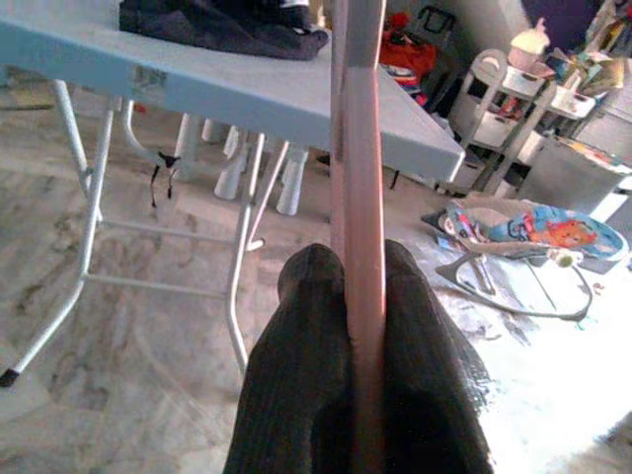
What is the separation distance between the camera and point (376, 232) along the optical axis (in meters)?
0.070

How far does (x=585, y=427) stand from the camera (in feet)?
3.733

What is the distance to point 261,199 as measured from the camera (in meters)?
0.888

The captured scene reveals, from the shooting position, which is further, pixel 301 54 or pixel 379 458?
pixel 301 54

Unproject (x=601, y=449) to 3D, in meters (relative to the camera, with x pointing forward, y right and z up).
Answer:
(1.092, 0.776, -0.596)

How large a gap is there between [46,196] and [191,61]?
3.469ft

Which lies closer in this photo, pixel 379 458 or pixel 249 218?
pixel 379 458

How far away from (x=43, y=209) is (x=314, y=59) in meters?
0.984

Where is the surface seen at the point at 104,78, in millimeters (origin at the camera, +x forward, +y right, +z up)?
(370, -196, 140)

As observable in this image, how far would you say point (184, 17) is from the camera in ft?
1.529

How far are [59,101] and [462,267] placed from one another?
142.7cm

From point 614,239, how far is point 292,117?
1.611 metres

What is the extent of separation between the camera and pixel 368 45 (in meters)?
0.082

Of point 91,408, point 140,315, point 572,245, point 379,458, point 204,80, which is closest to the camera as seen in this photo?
point 379,458

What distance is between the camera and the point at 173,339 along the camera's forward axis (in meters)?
0.956

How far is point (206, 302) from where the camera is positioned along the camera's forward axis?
1.069 meters

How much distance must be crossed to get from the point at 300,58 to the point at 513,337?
1.204m

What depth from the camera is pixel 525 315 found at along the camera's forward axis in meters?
1.488

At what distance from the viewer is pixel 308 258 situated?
0.263 feet

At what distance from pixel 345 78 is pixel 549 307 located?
1.770 m

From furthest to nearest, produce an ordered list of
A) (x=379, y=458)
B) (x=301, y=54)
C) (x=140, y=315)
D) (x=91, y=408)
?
(x=140, y=315) → (x=91, y=408) → (x=301, y=54) → (x=379, y=458)

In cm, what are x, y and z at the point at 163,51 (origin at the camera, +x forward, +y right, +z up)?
(42.1, -16.0, 18.8)

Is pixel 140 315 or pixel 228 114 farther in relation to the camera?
pixel 140 315
